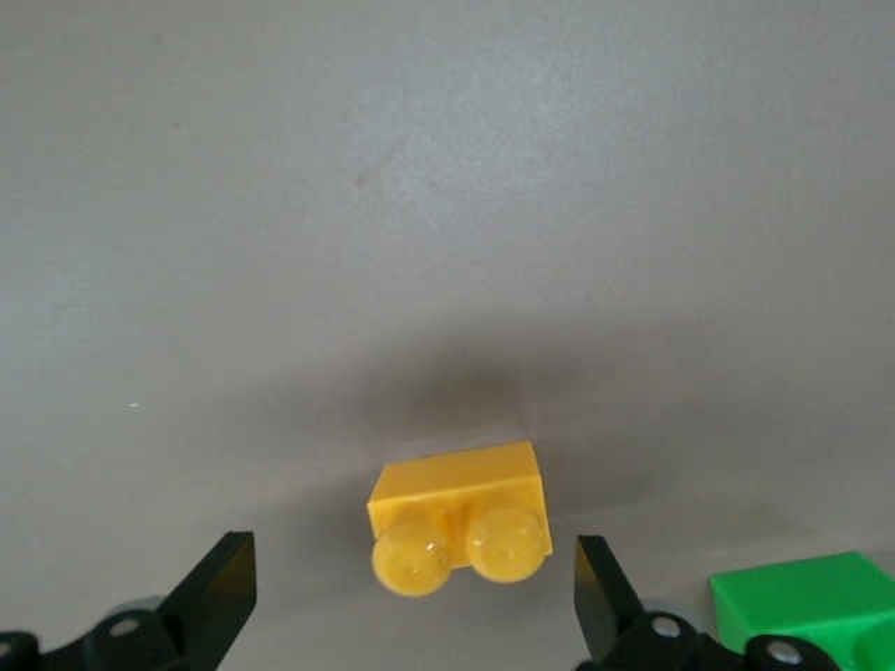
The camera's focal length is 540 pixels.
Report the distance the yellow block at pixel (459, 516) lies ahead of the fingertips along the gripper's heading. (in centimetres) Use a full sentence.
Along the tool axis, the yellow block at pixel (459, 516) sits beyond the tool tip by 2.3 cm.

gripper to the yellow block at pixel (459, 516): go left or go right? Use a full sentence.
Relative to the gripper, the yellow block at pixel (459, 516) is on the right.

